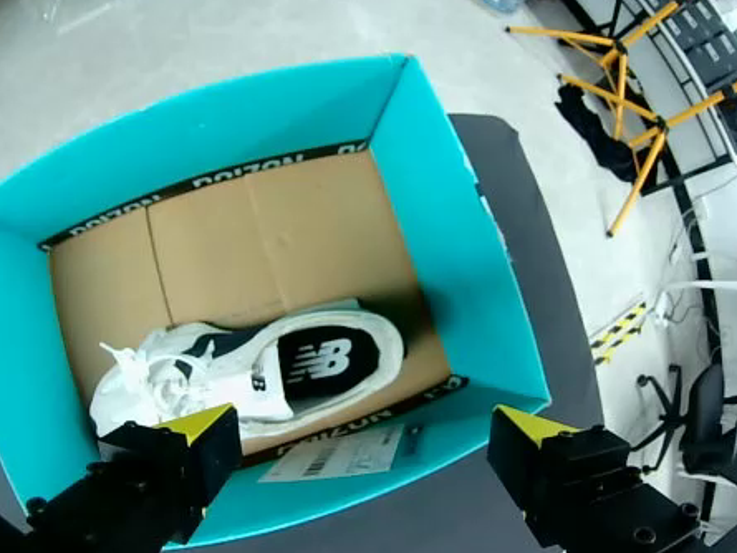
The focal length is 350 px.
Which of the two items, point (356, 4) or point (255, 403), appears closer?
point (255, 403)

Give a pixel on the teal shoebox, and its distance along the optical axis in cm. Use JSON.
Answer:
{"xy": [497, 295], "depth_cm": 24.5}

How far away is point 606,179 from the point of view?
1581 mm

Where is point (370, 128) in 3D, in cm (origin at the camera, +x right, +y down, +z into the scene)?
(0.2, -15.1, 33.5)

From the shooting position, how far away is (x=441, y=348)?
1.178 feet

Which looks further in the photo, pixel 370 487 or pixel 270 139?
pixel 270 139

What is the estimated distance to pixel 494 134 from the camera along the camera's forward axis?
43.8 centimetres

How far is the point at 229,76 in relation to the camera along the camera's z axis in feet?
3.756

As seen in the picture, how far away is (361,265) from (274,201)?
4.40 inches

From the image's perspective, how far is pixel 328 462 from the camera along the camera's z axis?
0.791 ft

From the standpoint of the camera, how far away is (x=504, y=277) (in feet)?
0.760

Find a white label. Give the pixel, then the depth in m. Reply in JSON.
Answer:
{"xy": [325, 462], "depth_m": 0.240}

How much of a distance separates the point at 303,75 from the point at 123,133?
5.53 inches

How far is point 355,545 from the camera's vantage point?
1.023 feet

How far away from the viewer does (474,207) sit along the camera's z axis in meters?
0.238

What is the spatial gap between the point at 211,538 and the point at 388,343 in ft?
0.606

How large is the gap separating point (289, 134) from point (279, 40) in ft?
4.316

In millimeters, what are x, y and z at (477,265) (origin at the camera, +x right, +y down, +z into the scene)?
(83, -9, 258)

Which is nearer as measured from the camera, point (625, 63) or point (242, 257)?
point (242, 257)
